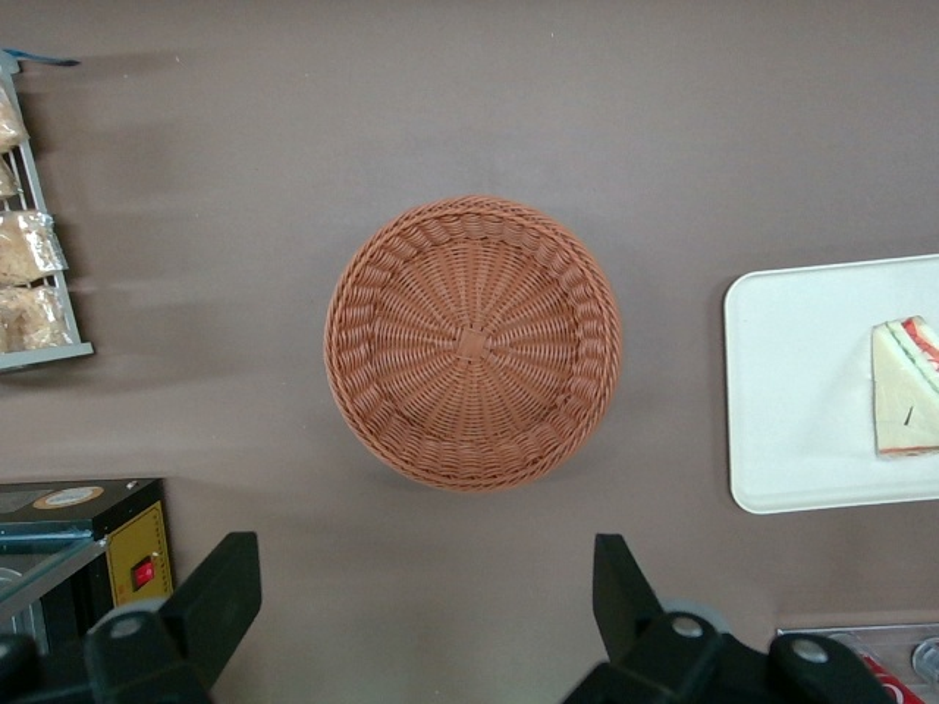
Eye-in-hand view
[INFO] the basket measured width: 11.4 inches.
